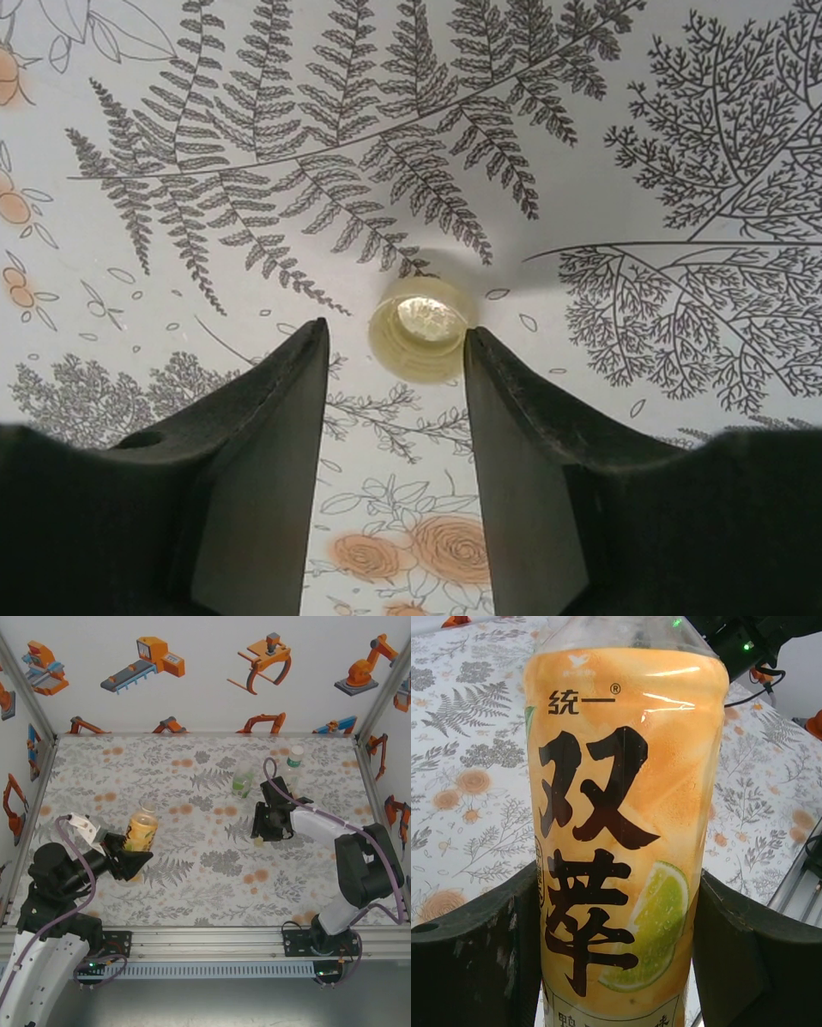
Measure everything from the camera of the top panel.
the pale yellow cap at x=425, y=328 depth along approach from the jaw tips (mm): 10
